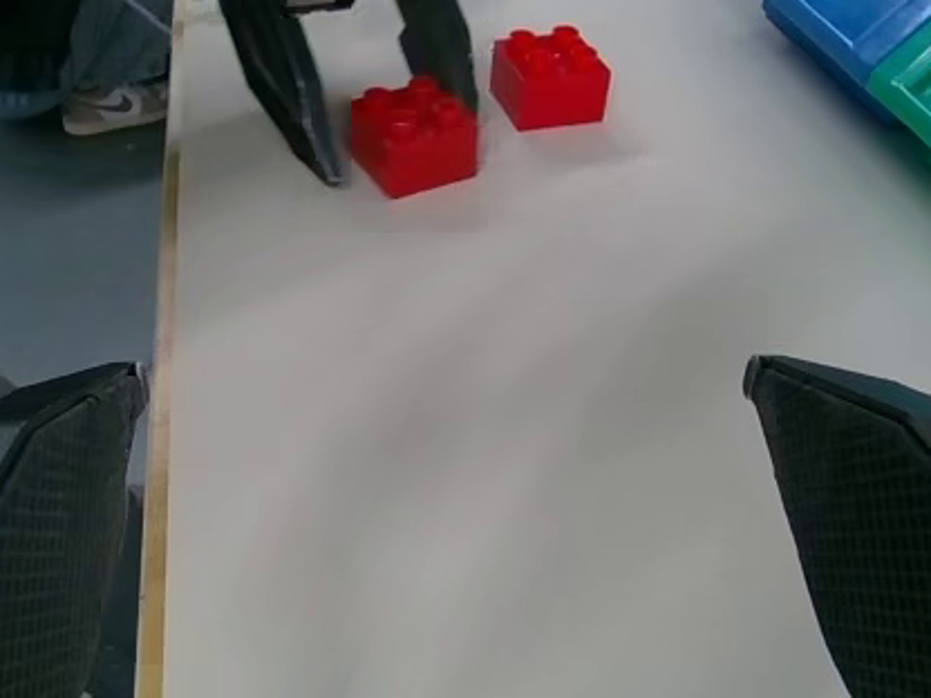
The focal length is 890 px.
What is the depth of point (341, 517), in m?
0.18
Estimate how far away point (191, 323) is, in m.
0.23
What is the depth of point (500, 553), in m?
0.18
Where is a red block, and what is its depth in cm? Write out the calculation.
Position in the image: (549, 81)
Edge pixels: (492, 84), (610, 72)
Size in the image = √((610 − 492)² + (84 − 72)²) = 119 px
True size ≈ 3.9 cm
Distance from the camera = focal length × true size ÷ size in the image = 890 × 3.9 ÷ 119 = 29.2 cm
